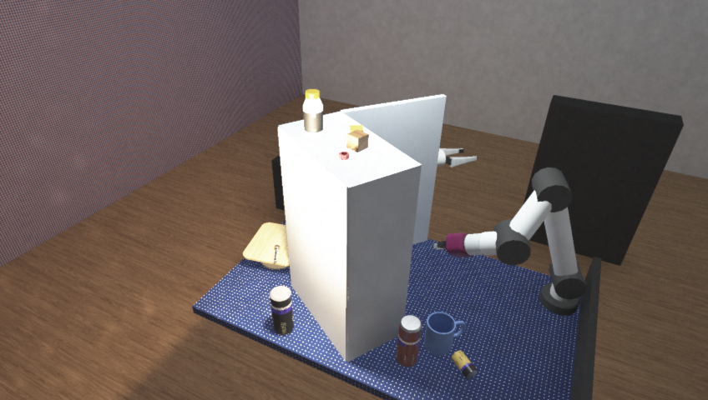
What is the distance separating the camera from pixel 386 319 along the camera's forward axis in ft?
3.708

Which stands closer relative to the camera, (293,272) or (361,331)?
(361,331)

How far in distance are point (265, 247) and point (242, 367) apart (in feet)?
3.047

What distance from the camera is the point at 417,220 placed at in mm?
1463

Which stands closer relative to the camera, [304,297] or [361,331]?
[361,331]

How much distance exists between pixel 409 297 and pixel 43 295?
2114mm

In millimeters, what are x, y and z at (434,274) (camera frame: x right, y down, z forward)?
(248, 230, 1400)

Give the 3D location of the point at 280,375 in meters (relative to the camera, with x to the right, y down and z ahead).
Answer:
(-0.329, 0.782, 2.021)

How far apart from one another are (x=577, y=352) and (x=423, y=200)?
0.587m

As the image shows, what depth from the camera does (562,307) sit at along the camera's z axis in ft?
4.103

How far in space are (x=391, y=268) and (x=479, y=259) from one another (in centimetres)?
52.8

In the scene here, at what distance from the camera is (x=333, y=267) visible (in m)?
1.019

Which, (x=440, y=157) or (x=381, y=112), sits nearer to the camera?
(x=381, y=112)

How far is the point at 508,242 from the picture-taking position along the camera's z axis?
3.522ft

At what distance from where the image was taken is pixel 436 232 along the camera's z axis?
291.1 cm

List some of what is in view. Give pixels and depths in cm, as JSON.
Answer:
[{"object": "mug", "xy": [439, 340], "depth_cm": 112.0}, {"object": "battery", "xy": [464, 365], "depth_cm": 109.2}, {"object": "can", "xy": [408, 340], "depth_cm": 106.2}, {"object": "cube", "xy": [357, 140], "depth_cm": 94.6}]

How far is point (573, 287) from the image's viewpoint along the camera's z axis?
1215 millimetres

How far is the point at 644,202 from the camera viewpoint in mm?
2422
